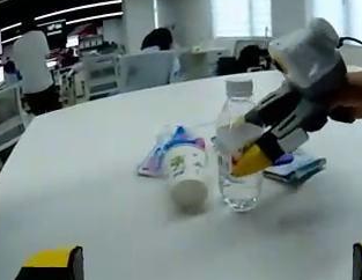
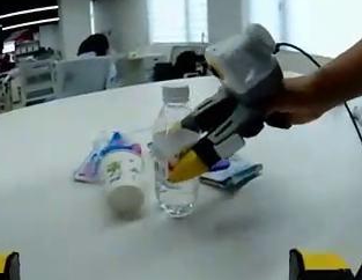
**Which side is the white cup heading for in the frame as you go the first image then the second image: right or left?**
left

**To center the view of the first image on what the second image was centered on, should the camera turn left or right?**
right

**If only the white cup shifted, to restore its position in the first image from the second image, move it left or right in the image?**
right

